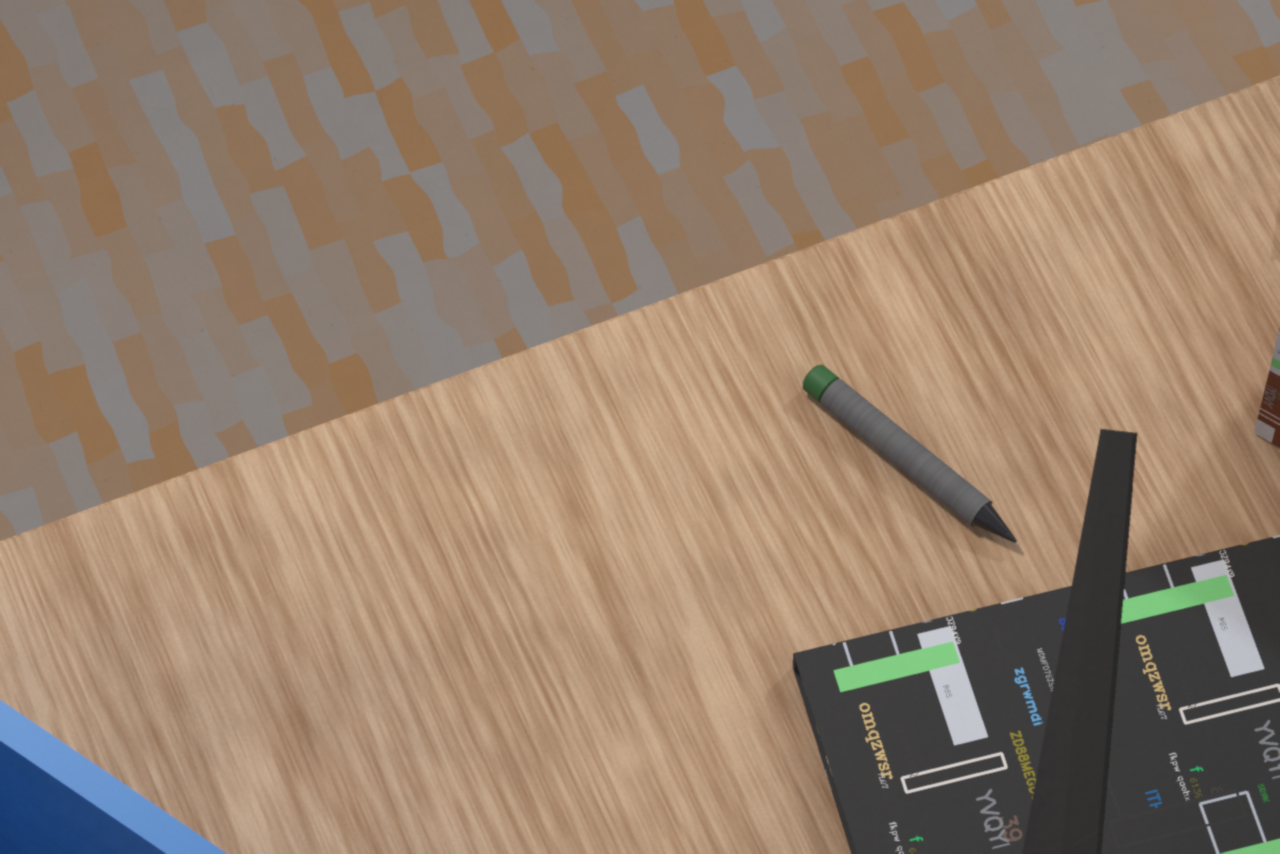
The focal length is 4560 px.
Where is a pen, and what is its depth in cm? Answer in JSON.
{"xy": [904, 451], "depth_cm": 143.5}
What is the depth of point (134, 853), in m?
1.213
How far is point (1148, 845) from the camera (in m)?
1.368
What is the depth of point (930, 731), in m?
1.387
